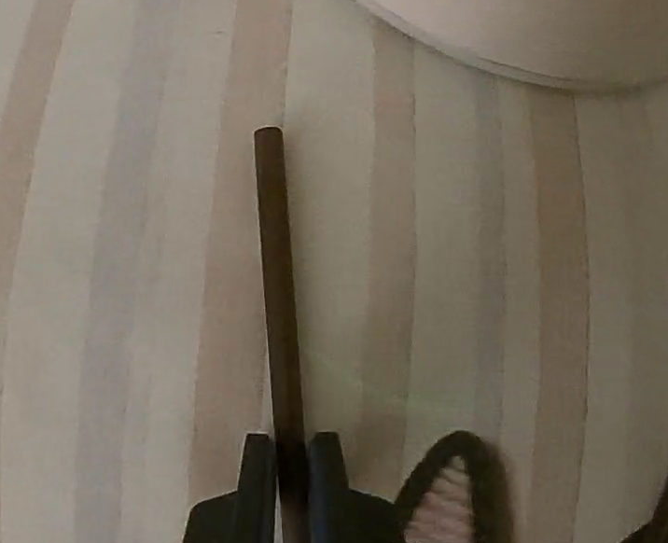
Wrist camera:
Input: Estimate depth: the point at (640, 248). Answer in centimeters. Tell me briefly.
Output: The point at (640, 248) lies at roughly 14.3 cm from the camera.
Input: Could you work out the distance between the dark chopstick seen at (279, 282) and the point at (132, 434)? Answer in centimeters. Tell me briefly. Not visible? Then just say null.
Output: Going straight from the dark chopstick seen at (279, 282) to the point at (132, 434) covers 5.0 cm.
